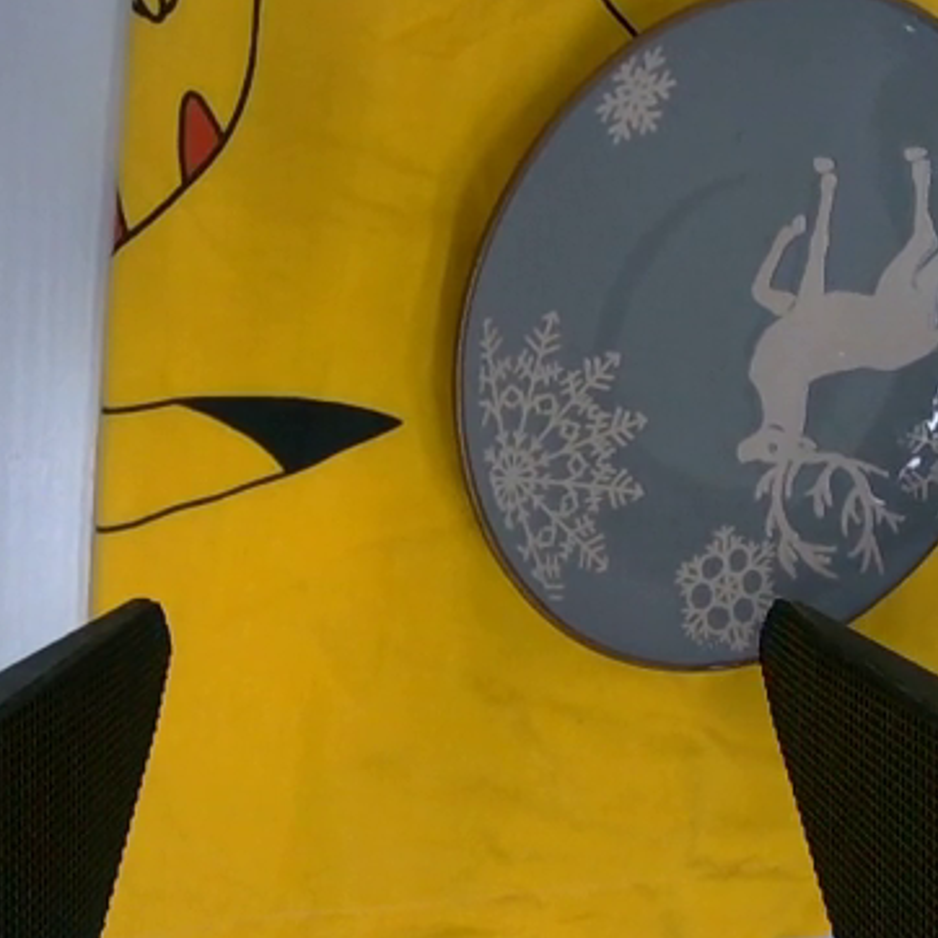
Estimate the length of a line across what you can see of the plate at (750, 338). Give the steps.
Real size ≈ 21.0 cm
Edge pixels: (598, 645), (905, 2)
Size in pixels = √((905 - 598)² + (645 - 2)²) = 713 px
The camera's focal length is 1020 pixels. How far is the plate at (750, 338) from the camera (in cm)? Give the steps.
Depth = focal length × real size / size in pixels = 1020 × 21.0 / 713 = 30.0 cm
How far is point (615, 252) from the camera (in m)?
0.291
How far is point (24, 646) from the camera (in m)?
0.279
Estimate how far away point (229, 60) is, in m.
0.245
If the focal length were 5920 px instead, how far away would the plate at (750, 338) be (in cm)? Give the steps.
Depth = focal length × real size / size in pixels = 5920 × 21.0 / 713 = 174.4 cm
